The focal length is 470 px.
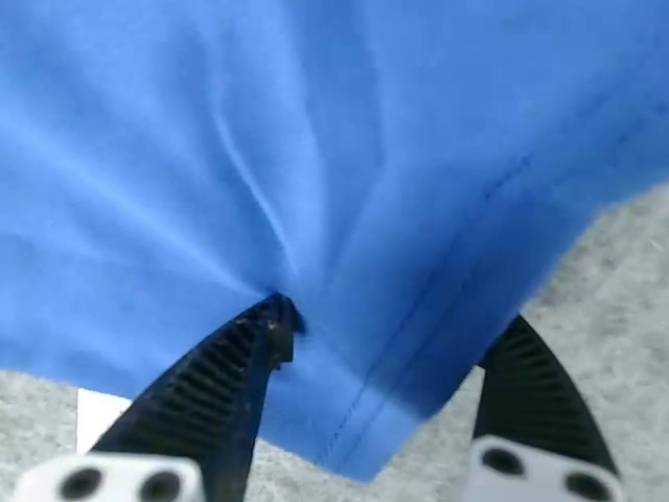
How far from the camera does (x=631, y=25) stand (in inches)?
3.54

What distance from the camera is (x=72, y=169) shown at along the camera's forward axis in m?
0.118

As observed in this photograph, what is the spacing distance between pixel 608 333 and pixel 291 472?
0.386 feet

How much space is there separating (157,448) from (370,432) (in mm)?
78

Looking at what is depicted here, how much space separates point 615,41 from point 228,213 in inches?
3.62

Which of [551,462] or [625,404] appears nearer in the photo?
[551,462]

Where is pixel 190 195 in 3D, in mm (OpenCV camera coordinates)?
(-35, -12, 119)

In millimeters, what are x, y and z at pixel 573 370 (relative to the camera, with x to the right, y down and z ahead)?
(70, 36, 137)

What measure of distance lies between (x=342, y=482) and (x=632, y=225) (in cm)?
13.1

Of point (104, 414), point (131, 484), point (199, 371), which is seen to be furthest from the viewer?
point (104, 414)

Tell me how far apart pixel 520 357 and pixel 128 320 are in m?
0.102

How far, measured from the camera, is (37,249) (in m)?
0.126

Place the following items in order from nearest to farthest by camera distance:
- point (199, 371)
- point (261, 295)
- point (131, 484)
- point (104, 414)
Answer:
point (131, 484) → point (199, 371) → point (261, 295) → point (104, 414)

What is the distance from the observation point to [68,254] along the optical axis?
12.7 centimetres

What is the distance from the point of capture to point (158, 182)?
0.390 feet

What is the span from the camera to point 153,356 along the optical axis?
0.136m

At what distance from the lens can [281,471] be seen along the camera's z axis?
0.577 feet

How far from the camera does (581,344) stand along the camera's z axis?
13.2 cm

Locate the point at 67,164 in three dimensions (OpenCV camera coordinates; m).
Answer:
(-0.064, -0.019, 0.117)

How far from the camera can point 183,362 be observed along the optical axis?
0.100m

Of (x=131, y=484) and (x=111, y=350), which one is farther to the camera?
(x=111, y=350)

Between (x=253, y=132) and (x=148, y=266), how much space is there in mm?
48
